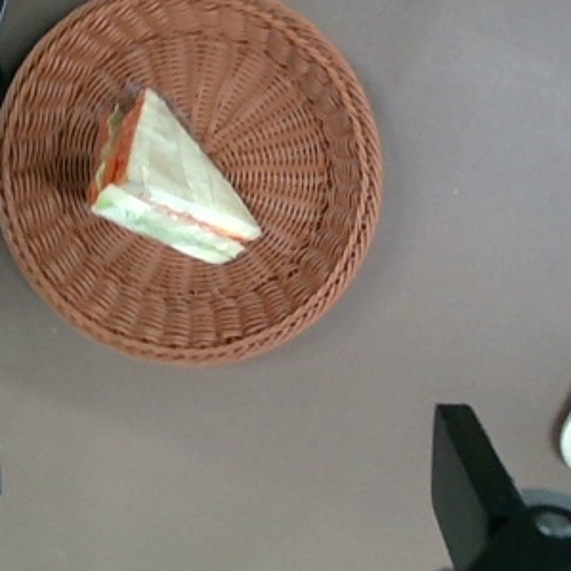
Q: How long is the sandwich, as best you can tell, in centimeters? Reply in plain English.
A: Physically, the sandwich is about 13.3 cm in length.
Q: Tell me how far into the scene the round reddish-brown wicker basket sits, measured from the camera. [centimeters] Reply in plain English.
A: In camera coordinates, the round reddish-brown wicker basket has a depth of 57.8 cm.
